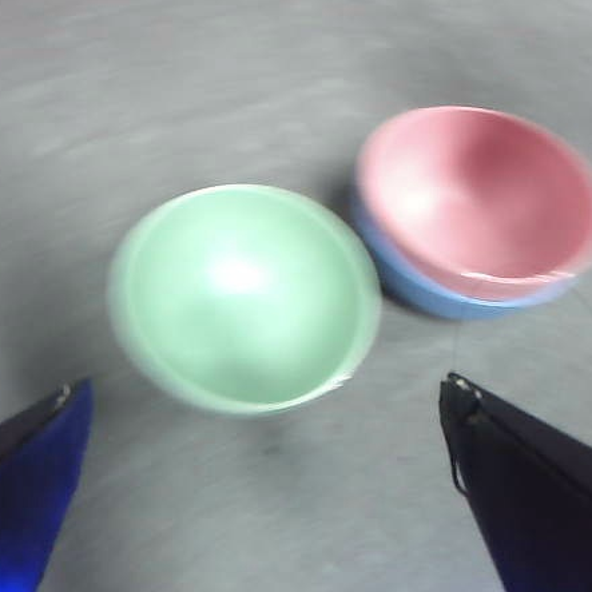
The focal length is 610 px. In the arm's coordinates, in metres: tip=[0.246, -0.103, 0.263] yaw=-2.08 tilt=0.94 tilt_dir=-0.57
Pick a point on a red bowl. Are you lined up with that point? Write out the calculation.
Red bowl: pixel (477, 206)
Going straight down, the gripper lands at: (232, 569)
Gap right in the image: about 0.182 m
Gap up in the image: about 0.250 m
Image right, in the arm's axes = (cos(yaw), sin(yaw)) = (cos(-2.08), sin(-2.08)) = (-0.487, -0.873)
Image up, in the arm's axes = (-sin(yaw), cos(yaw)) = (0.873, -0.487)
Move = gap right * image right + gap up * image up = 0.182 * (-0.487, -0.873) + 0.250 * (0.873, -0.487) = (0.130, -0.281) m
Goal = tip + move = (0.246, -0.103) + (0.130, -0.281) = (0.376, -0.384) m
Length of the move = sqrt(0.130^2 + (-0.281)^2) = 0.310 m
Lined up (within 0.02 m)? 0.310 >= 0.02, so no
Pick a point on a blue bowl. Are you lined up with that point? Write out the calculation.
Blue bowl: pixel (433, 296)
Going straight down, the gripper lands at: (232, 569)
Gap right in the image: about 0.122 m
Gap up in the image: about 0.149 m
Image right, in the arm's axes = (cos(yaw), sin(yaw)) = (cos(-2.08), sin(-2.08)) = (-0.487, -0.873)
Image up, in the arm's axes = (-sin(yaw), cos(yaw)) = (0.873, -0.487)
Move = gap right * image right + gap up * image up = 0.122 * (-0.487, -0.873) + 0.149 * (0.873, -0.487) = (0.071, -0.179) m
Goal = tip + move = (0.246, -0.103) + (0.071, -0.179) = (0.317, -0.282) m
Length of the move = sqrt(0.071^2 + (-0.179)^2) = 0.193 m
Lined up (within 0.02 m)? 0.193 >= 0.02, so no
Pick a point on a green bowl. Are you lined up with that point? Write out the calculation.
Green bowl: pixel (243, 296)
Going straight down, the gripper lands at: (232, 569)
Gap right in the image: about 0.003 m
Gap up in the image: about 0.170 m
Image right, in the arm's axes = (cos(yaw), sin(yaw)) = (cos(-2.08), sin(-2.08)) = (-0.487, -0.873)
Image up, in the arm's axes = (-sin(yaw), cos(yaw)) = (0.873, -0.487)
Move = gap right * image right + gap up * image up = 0.003 * (-0.487, -0.873) + 0.170 * (0.873, -0.487) = (0.147, -0.085) m
Goal = tip + move = (0.246, -0.103) + (0.147, -0.085) = (0.393, -0.188) m
Length of the move = sqrt(0.147^2 + (-0.085)^2) = 0.170 m
Lined up (within 0.02 m)? 0.170 >= 0.02, so no
